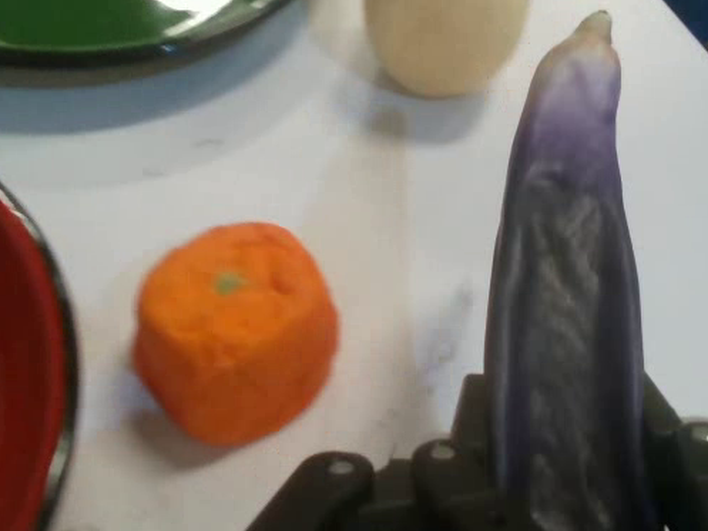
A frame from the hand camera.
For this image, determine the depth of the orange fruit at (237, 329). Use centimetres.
24.5 centimetres
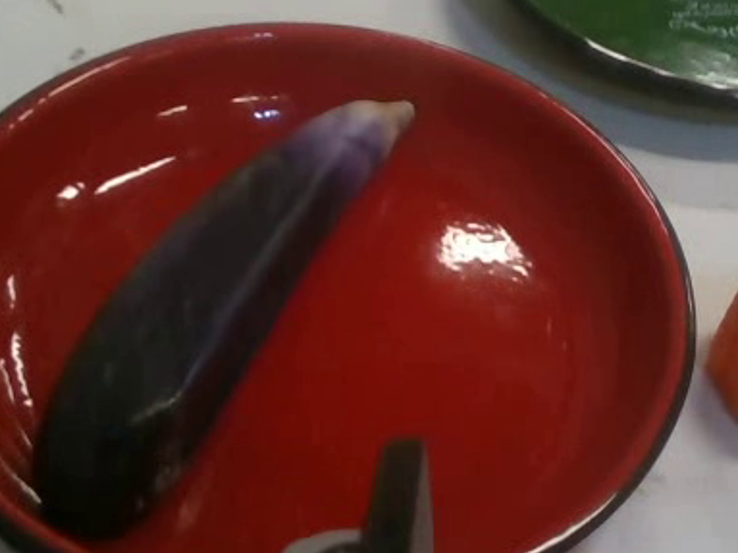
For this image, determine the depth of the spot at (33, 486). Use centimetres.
33.2 centimetres
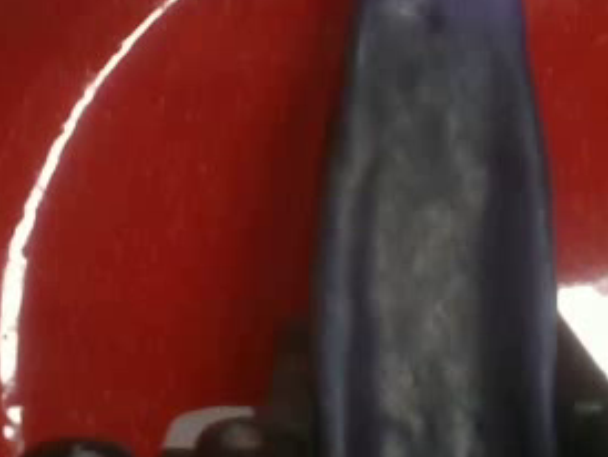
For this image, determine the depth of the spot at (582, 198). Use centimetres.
23.7 centimetres
